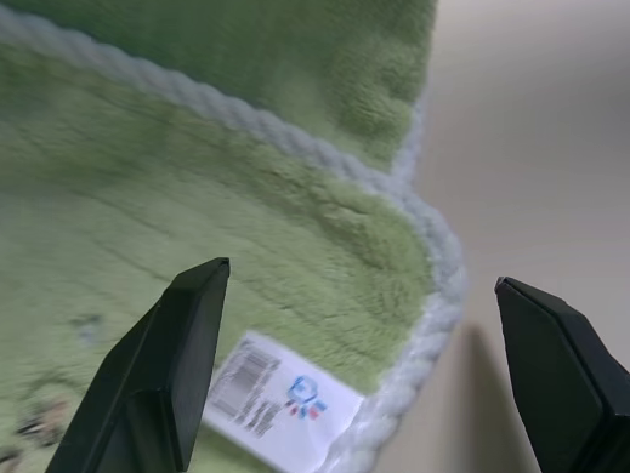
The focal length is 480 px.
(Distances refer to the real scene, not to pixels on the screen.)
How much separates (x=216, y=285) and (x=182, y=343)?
2.8 cm

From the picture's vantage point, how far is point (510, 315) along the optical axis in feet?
0.382

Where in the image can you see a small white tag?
(282, 402)

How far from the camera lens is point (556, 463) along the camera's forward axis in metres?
0.091

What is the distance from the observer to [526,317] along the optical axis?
10.8cm

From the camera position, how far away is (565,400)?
0.089 metres

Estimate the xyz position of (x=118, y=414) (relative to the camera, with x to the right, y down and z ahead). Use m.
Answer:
(-0.030, 0.027, 0.072)

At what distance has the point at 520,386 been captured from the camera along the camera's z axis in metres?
0.110

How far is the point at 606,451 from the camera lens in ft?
0.262

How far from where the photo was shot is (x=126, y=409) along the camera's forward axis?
0.074 metres

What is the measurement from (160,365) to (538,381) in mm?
77

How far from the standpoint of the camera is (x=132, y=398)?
0.075m

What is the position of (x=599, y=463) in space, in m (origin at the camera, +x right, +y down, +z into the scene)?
(0.051, 0.041, 0.082)
